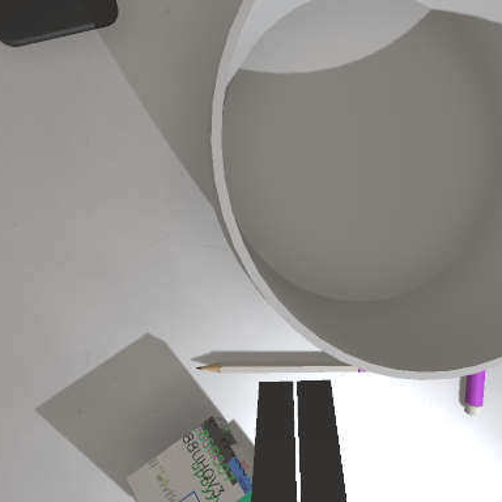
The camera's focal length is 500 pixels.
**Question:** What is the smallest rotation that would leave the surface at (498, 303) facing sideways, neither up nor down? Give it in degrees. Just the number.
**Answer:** 4

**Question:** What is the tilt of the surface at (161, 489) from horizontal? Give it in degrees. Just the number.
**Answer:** 36

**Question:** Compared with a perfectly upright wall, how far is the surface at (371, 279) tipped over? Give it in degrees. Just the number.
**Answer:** 90

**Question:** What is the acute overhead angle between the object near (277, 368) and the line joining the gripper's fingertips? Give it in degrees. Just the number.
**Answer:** 7

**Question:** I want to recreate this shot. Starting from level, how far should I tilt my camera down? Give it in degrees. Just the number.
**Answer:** 76

